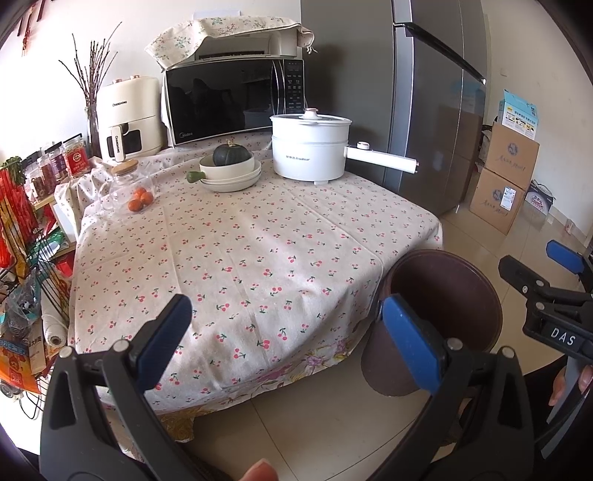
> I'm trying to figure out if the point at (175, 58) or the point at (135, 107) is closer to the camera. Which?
The point at (175, 58).
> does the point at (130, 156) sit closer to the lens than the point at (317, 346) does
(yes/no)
No.
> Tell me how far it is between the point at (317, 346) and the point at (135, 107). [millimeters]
812 mm.
